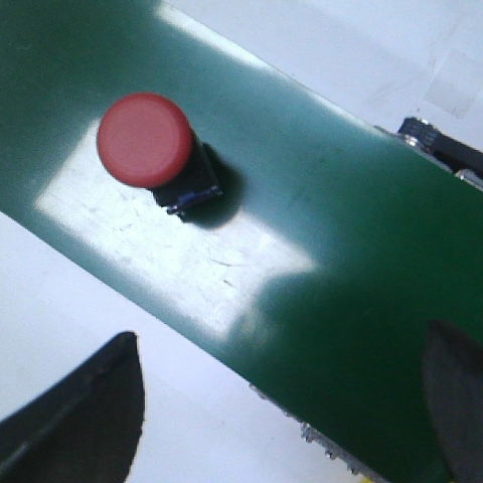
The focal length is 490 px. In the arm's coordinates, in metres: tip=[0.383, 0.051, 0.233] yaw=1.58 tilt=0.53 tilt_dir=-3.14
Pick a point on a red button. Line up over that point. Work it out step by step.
Red button: pixel (144, 140)
Spot straight below the gripper: (289, 339)
Error right in the picture ~ -0.049 m
Error up in the picture ~ 0.074 m
Picture right, in the arm's axes = (cos(yaw), sin(yaw)) = (cos(1.58), sin(1.58)) = (-0.009, 1.000)
Picture up, in the arm's axes = (-sin(yaw), cos(yaw)) = (-1.000, -0.009)
Move = error right * picture right + error up * picture up = -0.049 * (-0.009, 1.000) + 0.074 * (-1.000, -0.009) = (-0.074, -0.050) m
Target = tip + move = (0.383, 0.051) + (-0.074, -0.050) = (0.309, 0.001) m
Length of the move = sqrt((-0.074)**2 + (-0.050)**2) = 0.089 m
Lined up before the move (within 0.02 m)? 0.089 >= 0.02, so no
